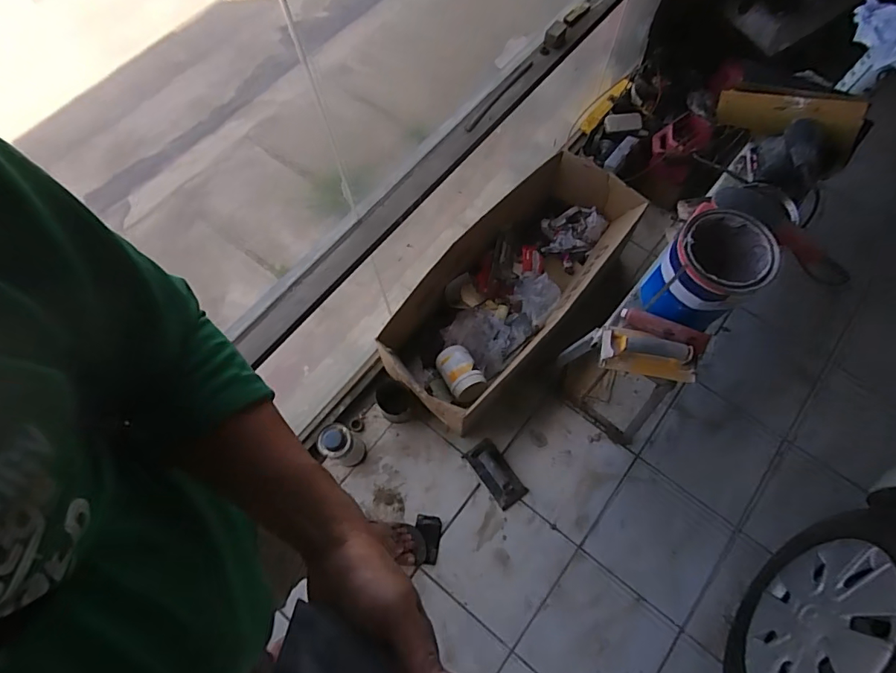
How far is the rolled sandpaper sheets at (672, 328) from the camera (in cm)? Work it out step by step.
Endpoints: (623, 312), (707, 347)
Real span ≈ 18.4 cm
Span in pixels = √((707 − 623)² + (347 − 312)²) = 91 px
Focal length ≈ 470 px
Distance = focal length × real span ÷ span in pixels = 470 × 18.4 ÷ 91 = 95.0 cm
